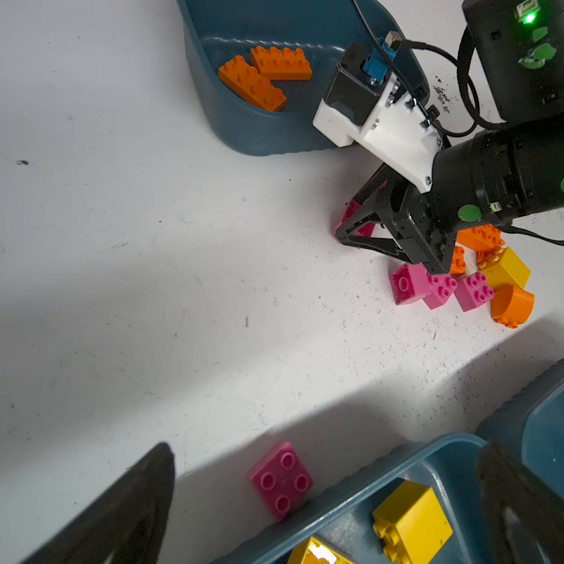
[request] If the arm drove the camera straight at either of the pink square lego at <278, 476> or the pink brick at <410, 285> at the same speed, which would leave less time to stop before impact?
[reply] the pink square lego
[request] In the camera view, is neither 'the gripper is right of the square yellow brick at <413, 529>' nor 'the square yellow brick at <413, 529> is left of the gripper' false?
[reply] no
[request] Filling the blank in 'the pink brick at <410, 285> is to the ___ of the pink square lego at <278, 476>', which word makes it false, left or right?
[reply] left
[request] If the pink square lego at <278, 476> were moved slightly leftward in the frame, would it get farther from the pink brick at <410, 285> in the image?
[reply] yes
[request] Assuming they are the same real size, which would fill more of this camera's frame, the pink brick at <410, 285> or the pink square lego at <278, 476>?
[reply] the pink square lego
